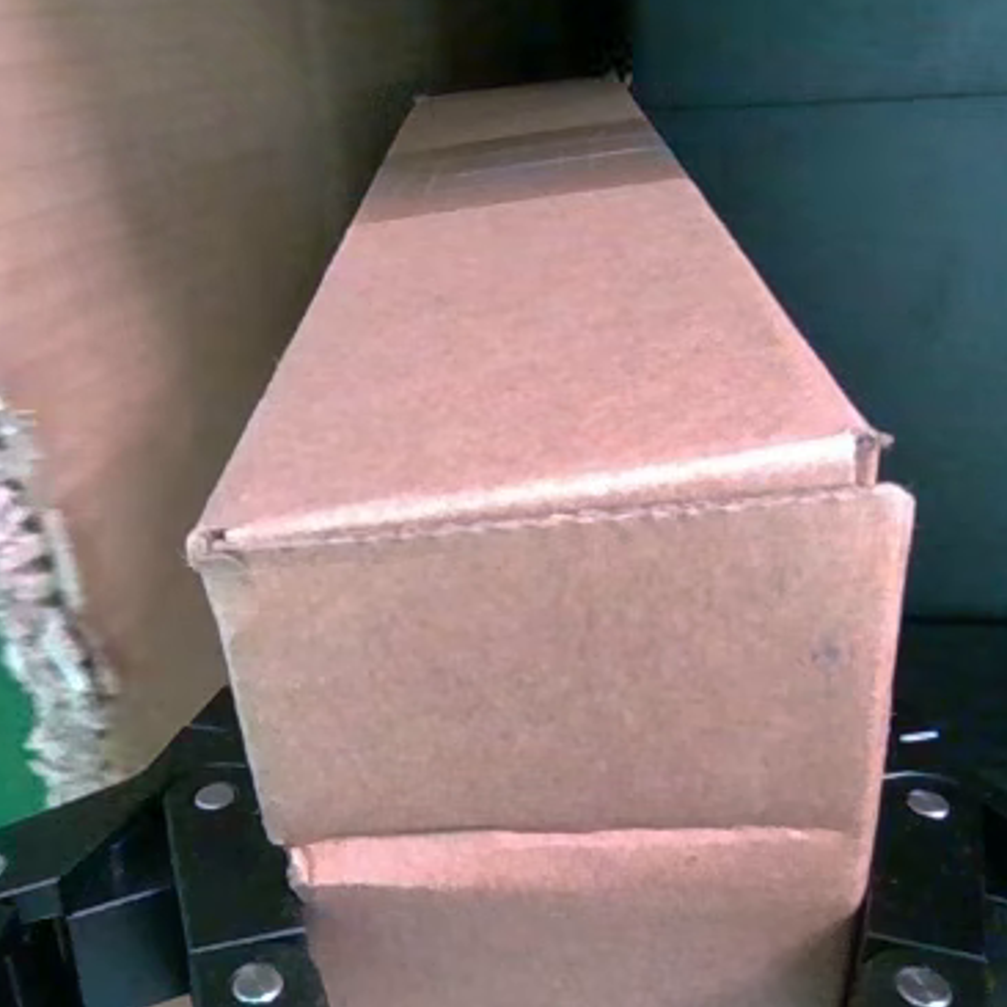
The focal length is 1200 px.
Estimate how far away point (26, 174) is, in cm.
19.9
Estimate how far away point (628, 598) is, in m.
0.100
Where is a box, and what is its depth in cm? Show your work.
Location: (548, 548)
Edge pixels: (221, 628), (895, 628)
Span in the image = 895 - 221 = 674 px
Real span: about 5.7 cm
Depth = focal length * real span / span in the image = 1200 * 5.7 / 674 = 10.1 cm
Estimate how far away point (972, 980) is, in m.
0.102
